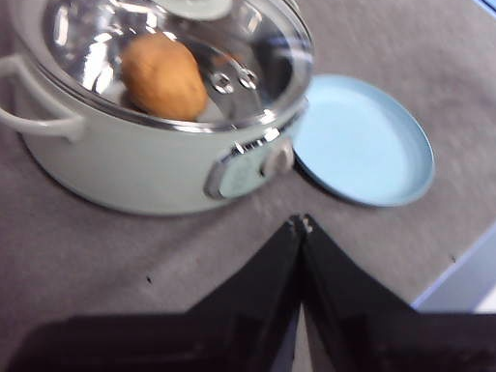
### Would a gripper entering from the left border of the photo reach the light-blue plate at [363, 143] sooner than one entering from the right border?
no

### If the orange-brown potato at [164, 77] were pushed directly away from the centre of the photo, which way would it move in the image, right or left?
left

